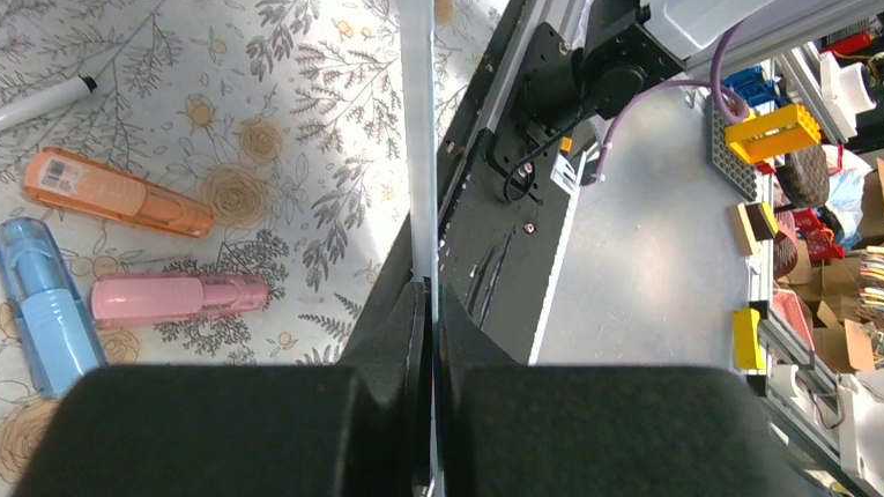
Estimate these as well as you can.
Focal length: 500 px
A gripper closing on the orange marker needs an opening of about 2.4 centimeters.
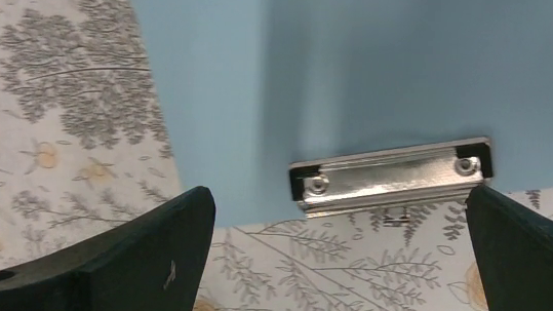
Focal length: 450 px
A gripper closing on the metal clip at pixel (426, 172) needs an opening of about 2.8 centimeters.
